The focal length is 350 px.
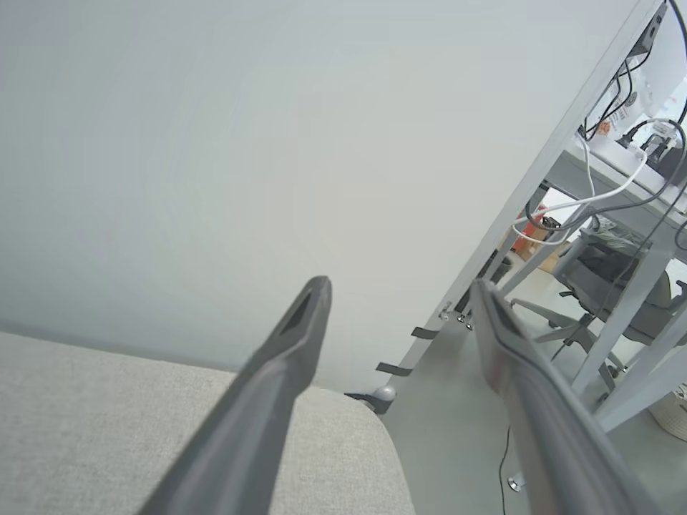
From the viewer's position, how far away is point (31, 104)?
371 millimetres

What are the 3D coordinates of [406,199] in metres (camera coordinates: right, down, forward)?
(0.081, -0.076, 0.452)

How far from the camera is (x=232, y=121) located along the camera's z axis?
15.37 inches

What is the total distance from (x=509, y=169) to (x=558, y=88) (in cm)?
10.7

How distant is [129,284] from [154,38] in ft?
0.935

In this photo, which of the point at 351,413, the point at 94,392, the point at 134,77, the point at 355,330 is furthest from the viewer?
the point at 355,330

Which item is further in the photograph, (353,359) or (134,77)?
(353,359)

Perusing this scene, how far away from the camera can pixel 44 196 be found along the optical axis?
0.414m

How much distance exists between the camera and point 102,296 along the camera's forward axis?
18.76 inches

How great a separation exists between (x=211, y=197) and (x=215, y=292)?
0.132m

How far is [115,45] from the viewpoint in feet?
1.150

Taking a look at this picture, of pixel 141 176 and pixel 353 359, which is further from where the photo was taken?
pixel 353 359

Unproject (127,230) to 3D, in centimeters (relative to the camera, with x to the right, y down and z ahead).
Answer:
(-25.0, -3.1, 43.9)

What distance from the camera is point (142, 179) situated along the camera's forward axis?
0.413 m

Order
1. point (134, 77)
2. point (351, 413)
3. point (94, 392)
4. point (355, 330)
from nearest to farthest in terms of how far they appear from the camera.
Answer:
point (94, 392)
point (134, 77)
point (351, 413)
point (355, 330)

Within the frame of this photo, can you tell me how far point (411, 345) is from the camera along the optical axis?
571 mm

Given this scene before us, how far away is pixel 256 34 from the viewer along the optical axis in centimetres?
35.2

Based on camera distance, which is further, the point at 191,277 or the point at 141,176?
the point at 191,277

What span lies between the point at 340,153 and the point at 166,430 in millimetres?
321

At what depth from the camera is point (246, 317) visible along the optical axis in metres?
0.511

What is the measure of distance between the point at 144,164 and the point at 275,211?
0.144 m

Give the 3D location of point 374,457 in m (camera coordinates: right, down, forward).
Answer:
(0.034, 0.221, 0.386)

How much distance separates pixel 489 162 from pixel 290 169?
0.814 feet
